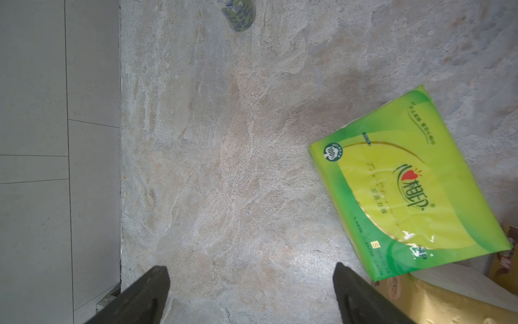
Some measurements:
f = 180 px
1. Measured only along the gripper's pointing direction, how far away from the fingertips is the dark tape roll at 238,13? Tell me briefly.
Around 21cm forward.
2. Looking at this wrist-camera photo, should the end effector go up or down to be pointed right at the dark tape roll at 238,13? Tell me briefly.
Needs to go up.
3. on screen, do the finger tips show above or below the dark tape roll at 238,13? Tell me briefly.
The finger tips appear below the dark tape roll at 238,13 in the picture.
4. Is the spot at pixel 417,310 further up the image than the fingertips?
No.
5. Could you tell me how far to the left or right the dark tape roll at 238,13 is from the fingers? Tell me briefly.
2cm left to line up with the dark tape roll at 238,13.
